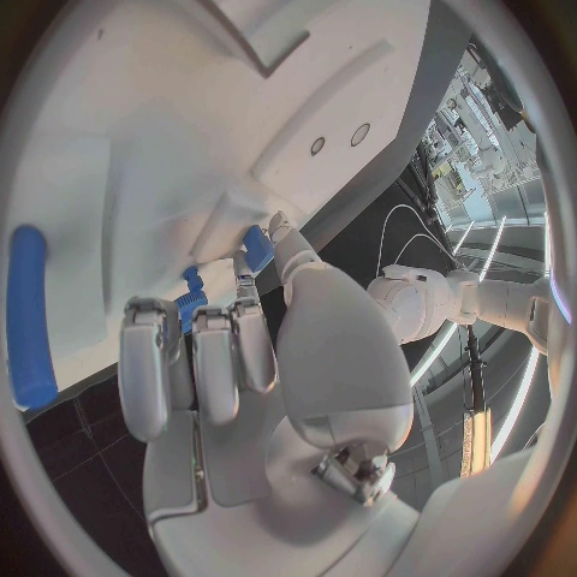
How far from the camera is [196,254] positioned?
107 mm

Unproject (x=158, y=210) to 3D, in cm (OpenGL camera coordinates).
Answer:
(-6.1, 3.0, -6.2)

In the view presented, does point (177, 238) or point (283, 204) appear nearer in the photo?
point (177, 238)

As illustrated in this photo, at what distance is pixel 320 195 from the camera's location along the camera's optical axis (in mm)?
168

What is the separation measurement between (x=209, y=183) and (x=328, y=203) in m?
0.194

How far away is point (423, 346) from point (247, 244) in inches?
58.16

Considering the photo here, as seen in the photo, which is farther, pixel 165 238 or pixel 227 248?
pixel 227 248

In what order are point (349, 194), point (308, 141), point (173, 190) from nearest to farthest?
point (173, 190)
point (308, 141)
point (349, 194)

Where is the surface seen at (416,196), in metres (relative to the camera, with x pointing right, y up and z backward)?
(0.538, 0.296, -0.483)

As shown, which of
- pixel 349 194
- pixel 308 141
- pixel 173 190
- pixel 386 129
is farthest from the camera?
pixel 349 194

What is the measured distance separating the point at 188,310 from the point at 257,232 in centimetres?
10.0

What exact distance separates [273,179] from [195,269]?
8.8 cm

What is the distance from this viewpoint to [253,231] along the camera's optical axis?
125mm

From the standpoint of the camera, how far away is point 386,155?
20.0cm

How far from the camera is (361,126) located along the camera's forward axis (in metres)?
0.094

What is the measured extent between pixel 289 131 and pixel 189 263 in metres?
0.105

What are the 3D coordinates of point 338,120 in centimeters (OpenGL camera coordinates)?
(3.5, 8.5, -7.8)

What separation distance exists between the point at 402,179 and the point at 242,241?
720mm

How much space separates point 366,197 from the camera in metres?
0.366

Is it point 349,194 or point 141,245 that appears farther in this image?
point 349,194

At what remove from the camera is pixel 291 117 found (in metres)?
0.067

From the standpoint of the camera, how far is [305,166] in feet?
0.342

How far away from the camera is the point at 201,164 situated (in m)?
0.060
